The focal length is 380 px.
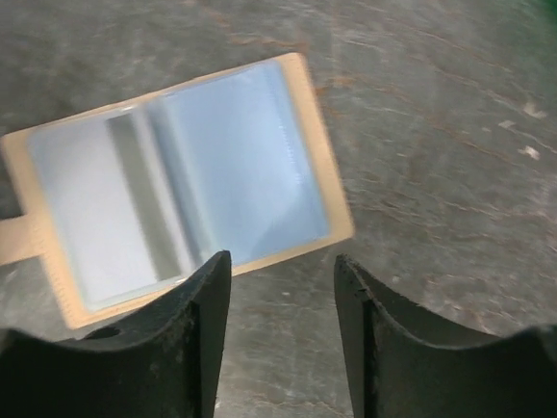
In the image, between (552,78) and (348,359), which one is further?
(552,78)

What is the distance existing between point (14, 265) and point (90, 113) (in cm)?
8.8

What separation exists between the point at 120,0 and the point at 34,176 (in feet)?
0.332

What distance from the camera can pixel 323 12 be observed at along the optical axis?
0.206 m

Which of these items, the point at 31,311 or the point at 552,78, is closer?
the point at 31,311

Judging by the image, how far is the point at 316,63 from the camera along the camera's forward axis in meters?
0.207

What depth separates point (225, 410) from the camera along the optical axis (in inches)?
8.17

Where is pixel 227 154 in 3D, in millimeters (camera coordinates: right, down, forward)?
(-27, -29, 204)

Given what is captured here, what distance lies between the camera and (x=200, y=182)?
0.666ft

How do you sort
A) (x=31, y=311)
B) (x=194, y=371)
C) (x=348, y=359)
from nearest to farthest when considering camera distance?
(x=194, y=371)
(x=348, y=359)
(x=31, y=311)

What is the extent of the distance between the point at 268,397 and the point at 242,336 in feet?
0.126

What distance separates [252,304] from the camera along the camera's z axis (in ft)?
0.680

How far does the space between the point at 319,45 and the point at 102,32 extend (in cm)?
11.4

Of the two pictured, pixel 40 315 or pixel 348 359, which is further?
pixel 40 315

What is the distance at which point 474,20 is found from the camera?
214 mm

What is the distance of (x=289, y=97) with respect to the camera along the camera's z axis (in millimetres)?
206

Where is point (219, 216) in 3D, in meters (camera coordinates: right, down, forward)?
(-0.031, 0.004, 0.204)

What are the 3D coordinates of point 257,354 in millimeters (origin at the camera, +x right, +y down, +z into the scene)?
(-12, 81, 208)

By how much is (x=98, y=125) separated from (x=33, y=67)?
0.140 feet

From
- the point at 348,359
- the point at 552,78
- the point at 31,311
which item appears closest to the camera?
the point at 348,359

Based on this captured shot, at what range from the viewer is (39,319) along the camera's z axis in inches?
7.79

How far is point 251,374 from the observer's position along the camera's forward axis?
20.8 cm
